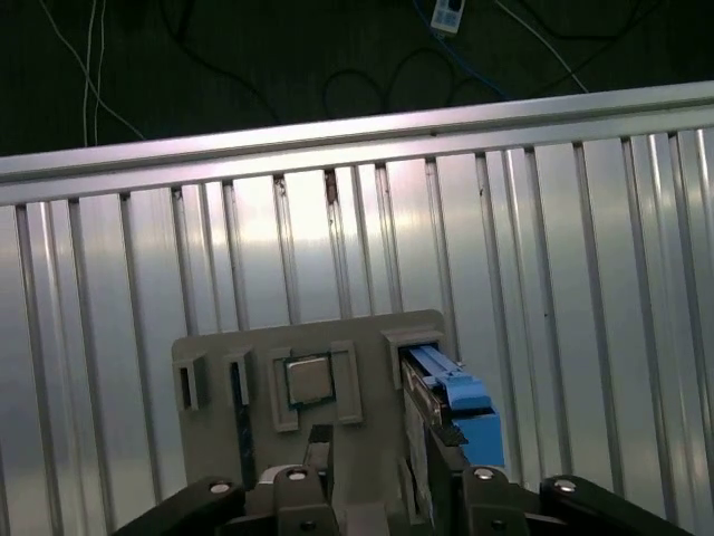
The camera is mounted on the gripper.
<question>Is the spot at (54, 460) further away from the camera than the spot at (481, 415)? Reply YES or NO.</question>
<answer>YES</answer>
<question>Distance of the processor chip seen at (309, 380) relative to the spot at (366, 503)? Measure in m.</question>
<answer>0.105 meters</answer>
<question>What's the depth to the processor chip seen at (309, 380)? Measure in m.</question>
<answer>0.325 meters</answer>
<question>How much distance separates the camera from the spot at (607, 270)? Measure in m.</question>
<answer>0.352 meters</answer>
